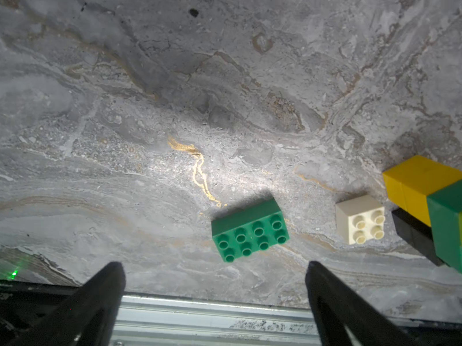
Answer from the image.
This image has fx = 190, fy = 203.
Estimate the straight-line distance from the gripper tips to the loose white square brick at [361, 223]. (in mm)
approx 150 mm
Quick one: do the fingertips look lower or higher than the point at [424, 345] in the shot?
higher
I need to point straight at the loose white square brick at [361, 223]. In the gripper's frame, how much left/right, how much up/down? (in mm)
129 mm right and 33 mm down
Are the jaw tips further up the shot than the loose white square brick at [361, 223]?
no
